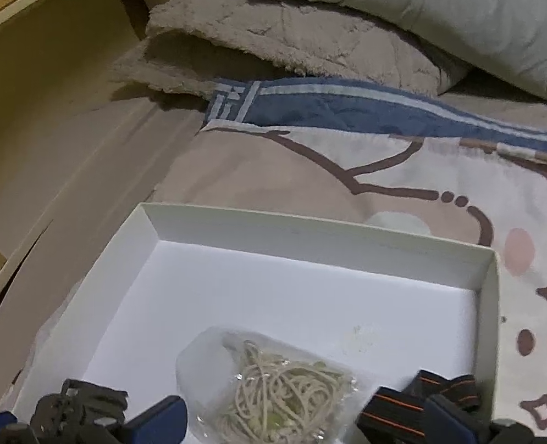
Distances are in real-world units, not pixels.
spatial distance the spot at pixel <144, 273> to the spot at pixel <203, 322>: 0.093 m
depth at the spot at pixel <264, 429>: 0.226 m
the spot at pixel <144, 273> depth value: 0.387 m
